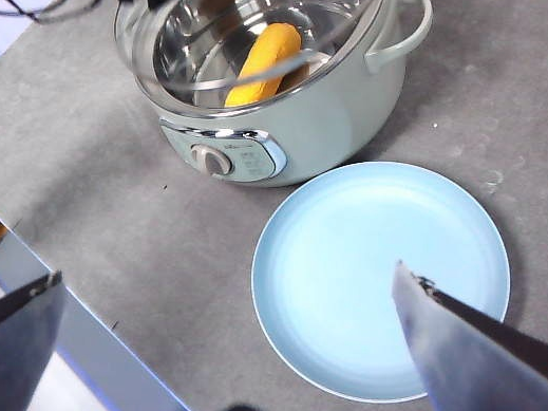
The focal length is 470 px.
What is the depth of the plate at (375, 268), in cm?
37.9
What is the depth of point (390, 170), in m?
0.424
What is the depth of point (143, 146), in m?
0.589
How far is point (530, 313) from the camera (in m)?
0.350
